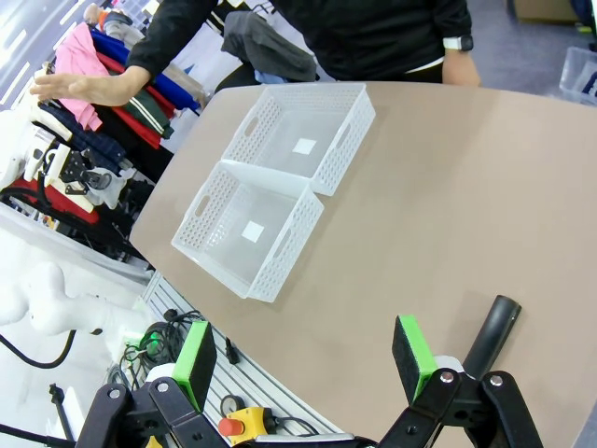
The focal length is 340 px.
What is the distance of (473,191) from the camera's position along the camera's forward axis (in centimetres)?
44.7

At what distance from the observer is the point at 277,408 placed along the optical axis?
627 millimetres

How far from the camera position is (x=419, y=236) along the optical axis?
1.546 feet

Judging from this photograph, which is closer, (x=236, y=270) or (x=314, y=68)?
(x=236, y=270)

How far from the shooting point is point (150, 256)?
88.4 centimetres

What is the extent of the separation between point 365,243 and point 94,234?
2109 millimetres

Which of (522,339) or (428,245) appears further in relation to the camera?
(428,245)

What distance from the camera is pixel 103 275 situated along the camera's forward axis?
1873mm

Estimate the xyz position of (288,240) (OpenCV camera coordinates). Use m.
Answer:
(-0.017, 0.015, 0.543)

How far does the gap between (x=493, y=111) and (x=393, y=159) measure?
0.645 ft

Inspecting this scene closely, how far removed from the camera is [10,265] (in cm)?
136.7

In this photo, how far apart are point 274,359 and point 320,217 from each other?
253 mm

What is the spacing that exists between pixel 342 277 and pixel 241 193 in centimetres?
34.0

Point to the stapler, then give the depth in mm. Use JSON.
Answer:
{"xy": [490, 336], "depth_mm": 318}

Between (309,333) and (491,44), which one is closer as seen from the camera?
(309,333)

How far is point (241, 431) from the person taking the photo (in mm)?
566

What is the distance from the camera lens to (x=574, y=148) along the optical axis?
36.9 centimetres

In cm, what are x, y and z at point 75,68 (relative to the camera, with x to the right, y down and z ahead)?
(-121.5, -87.9, 140.5)
